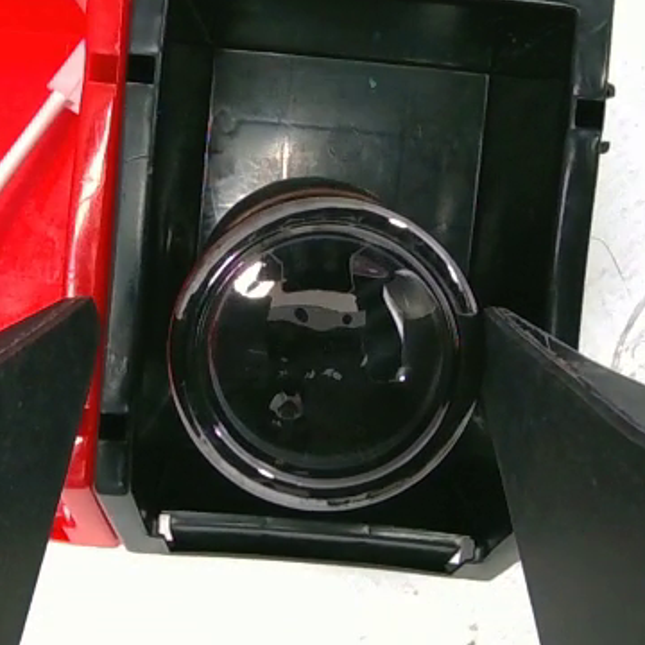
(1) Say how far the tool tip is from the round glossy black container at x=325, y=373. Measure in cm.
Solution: 1.5
